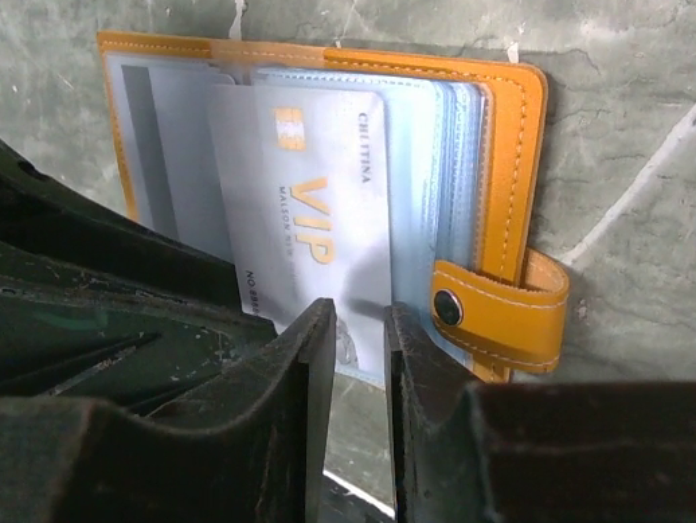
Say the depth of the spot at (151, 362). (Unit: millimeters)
The camera is 149 millimeters from the spot at (151, 362).
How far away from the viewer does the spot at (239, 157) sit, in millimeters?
I'd say 154 millimeters.
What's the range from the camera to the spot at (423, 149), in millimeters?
About 119 millimeters from the camera.
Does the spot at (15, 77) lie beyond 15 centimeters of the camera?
Yes.
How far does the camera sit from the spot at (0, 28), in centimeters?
It's about 23.6 centimeters away.
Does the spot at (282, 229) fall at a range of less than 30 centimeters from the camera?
Yes.
